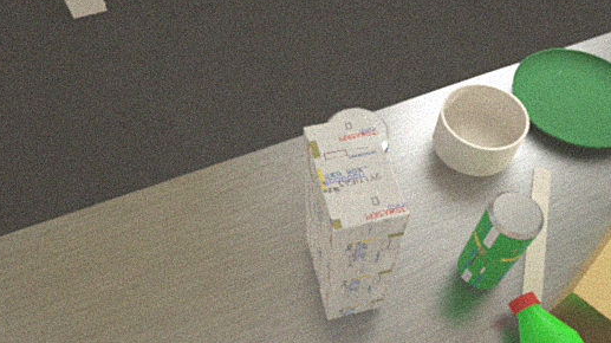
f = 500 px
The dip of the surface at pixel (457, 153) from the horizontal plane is 90 degrees.
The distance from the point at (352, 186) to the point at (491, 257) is 7.8 inches.
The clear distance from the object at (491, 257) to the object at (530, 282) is 0.9 inches.
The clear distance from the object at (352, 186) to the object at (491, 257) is 3.9 inches.
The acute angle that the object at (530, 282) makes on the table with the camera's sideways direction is 71 degrees.
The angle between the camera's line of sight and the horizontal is 56 degrees.
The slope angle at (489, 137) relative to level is 0 degrees.
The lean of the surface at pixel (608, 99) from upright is 90 degrees.
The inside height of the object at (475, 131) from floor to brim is 2.1 inches.
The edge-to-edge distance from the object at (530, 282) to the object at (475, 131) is 1.2 inches.
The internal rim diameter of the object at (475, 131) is 4.2 inches.
